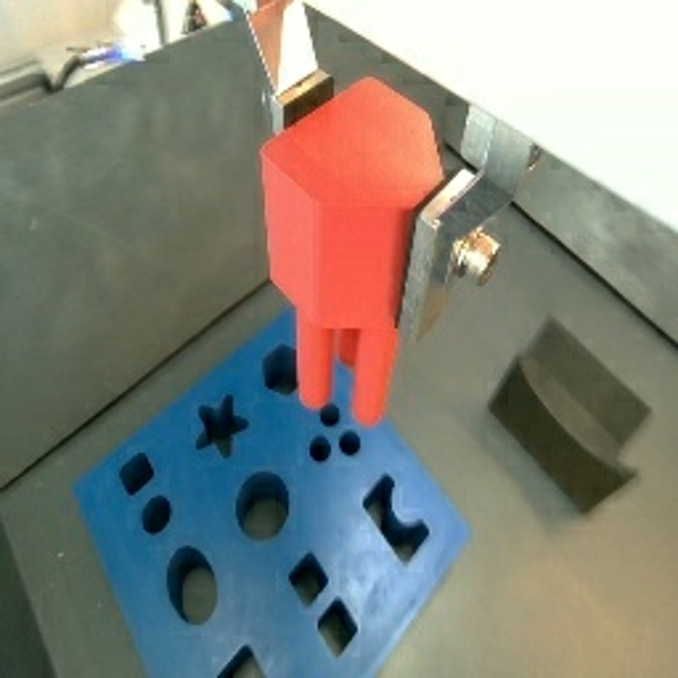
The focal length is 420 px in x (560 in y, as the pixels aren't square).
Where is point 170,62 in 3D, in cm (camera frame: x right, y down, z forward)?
(-15.0, -19.7, 38.5)

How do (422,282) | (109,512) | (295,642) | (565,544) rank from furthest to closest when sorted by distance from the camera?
1. (565,544)
2. (109,512)
3. (295,642)
4. (422,282)

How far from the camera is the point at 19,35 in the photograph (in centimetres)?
67.4

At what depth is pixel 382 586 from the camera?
311mm

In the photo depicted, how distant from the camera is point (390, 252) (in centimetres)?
12.7

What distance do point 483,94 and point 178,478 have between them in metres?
0.324

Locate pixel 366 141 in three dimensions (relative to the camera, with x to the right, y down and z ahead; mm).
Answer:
(12, -49, 134)

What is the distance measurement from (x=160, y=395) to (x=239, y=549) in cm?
17.0

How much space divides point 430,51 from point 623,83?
0.034 meters

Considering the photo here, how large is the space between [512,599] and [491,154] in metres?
0.350

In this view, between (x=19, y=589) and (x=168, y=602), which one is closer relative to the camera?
(x=168, y=602)

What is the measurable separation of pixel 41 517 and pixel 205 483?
0.526 feet

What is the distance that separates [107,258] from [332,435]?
25.2 centimetres

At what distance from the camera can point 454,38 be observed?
0.249ft

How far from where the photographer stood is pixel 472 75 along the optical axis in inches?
2.99

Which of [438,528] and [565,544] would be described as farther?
[565,544]

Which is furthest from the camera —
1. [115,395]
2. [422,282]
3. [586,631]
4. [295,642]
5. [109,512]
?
[115,395]

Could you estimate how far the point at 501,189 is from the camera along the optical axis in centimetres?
10.0

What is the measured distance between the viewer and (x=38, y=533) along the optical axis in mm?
358

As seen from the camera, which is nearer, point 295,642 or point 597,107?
point 597,107

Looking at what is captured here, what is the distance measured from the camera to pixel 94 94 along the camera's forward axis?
357 millimetres

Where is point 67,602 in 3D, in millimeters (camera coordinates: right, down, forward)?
(-216, 160, 336)

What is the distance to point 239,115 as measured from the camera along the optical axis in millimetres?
441
